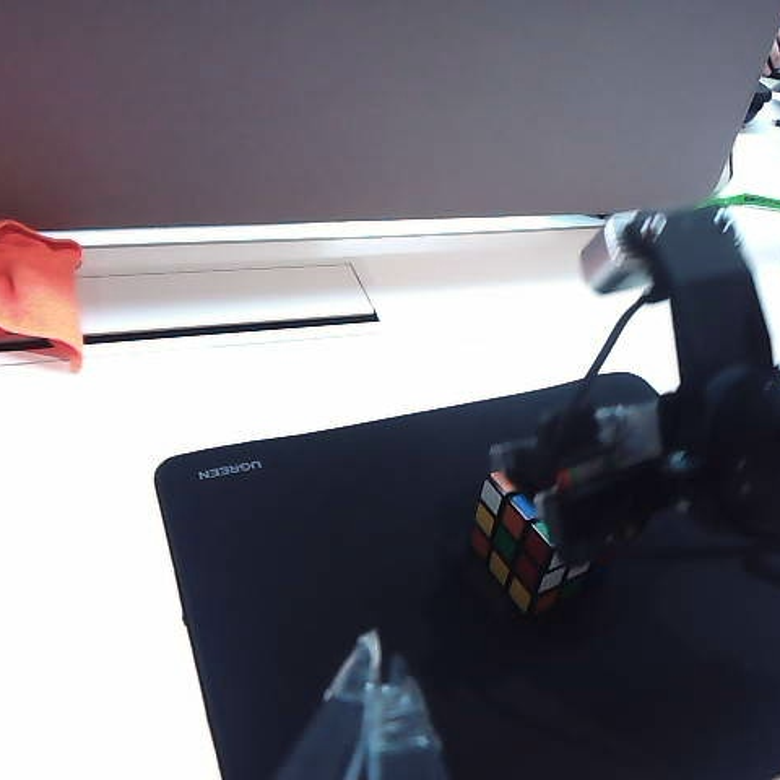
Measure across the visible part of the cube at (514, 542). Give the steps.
True size ≈ 6.6 cm
Opposite edges: (478, 502), (563, 597)
Size in the image = sqrt((563 - 478)^2 + (597 - 502)^2) = 127 px
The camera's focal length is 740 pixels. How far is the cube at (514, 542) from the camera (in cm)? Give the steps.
Distance from the camera = focal length * true size / size in the image = 740 * 6.6 / 127 = 38.5 cm
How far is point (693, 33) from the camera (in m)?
0.666
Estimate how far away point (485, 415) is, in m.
0.515
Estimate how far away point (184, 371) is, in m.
0.508
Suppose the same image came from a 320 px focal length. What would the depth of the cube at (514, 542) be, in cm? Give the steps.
Distance from the camera = focal length * true size / size in the image = 320 * 6.6 / 127 = 16.6 cm
